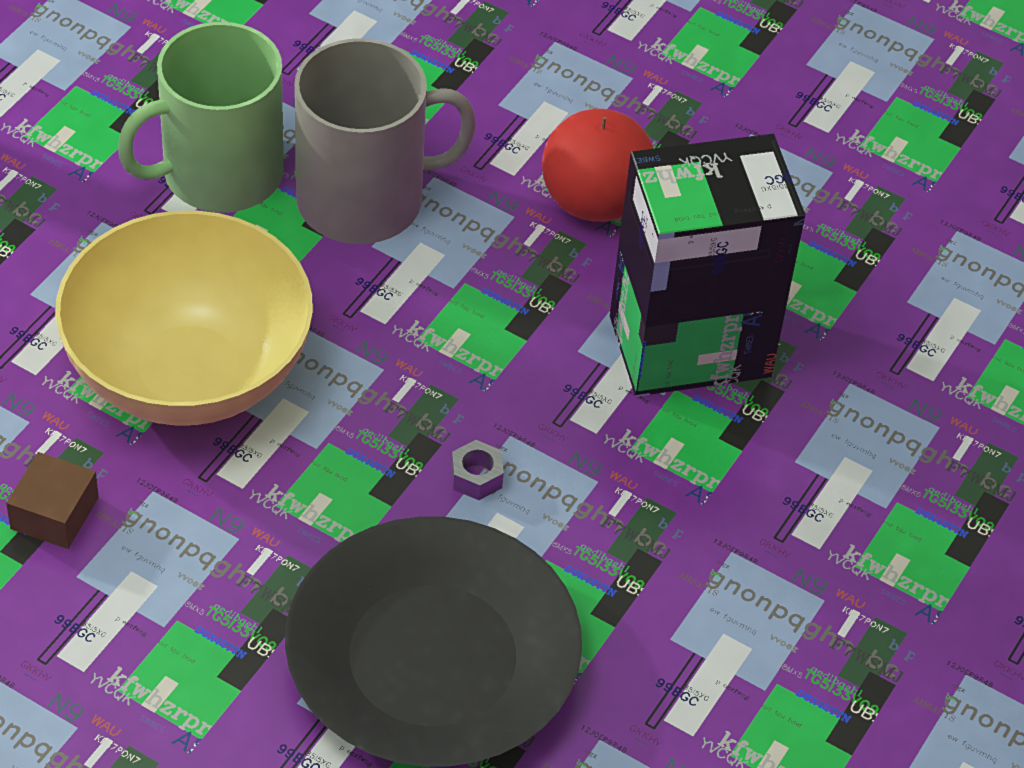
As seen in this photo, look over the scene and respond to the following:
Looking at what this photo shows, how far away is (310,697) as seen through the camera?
5.286 feet

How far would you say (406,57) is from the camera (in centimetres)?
182.9

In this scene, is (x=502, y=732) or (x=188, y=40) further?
(x=188, y=40)

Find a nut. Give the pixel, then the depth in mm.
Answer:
[480, 458], 1749 mm

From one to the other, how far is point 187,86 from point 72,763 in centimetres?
52.2

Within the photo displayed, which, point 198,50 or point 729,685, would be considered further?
point 198,50

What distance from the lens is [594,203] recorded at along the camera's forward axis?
1851mm

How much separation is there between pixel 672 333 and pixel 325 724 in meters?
0.35

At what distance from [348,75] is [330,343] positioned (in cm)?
19.3

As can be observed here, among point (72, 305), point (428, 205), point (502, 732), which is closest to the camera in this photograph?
point (502, 732)

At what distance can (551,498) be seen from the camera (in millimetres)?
1741

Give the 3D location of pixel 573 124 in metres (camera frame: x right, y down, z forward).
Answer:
(0.043, -0.180, 1.857)

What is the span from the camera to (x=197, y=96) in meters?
1.90

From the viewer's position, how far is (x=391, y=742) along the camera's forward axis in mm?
1603

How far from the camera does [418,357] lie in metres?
1.81

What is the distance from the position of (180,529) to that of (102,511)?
0.171ft

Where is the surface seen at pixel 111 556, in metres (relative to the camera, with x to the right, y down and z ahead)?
(-0.254, 0.109, 1.694)

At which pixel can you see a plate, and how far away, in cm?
(433, 641), 166.3 cm

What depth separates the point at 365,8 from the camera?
2017 millimetres
